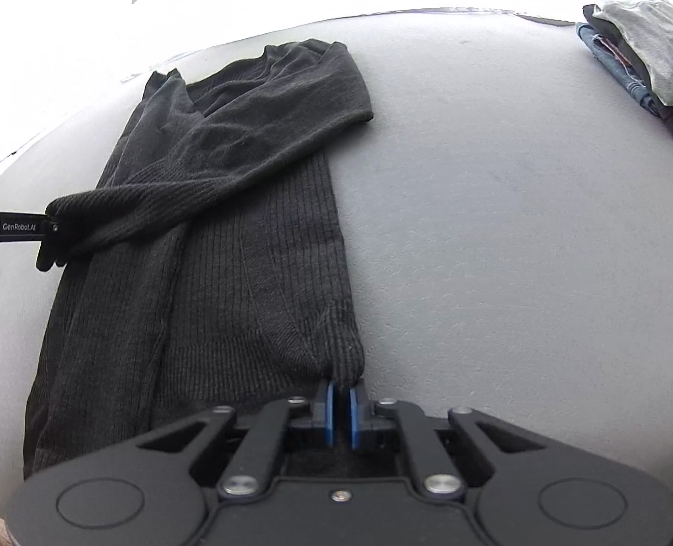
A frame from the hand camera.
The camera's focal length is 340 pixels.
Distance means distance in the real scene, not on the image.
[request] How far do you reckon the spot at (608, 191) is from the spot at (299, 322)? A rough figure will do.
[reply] approx. 31 centimetres
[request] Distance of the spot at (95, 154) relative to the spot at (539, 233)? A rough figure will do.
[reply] approx. 55 centimetres
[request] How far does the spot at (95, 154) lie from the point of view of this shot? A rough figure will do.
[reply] approx. 39 centimetres
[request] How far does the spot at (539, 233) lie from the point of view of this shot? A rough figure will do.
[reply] approx. 23 centimetres
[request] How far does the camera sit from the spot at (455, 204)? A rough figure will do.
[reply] approx. 25 centimetres
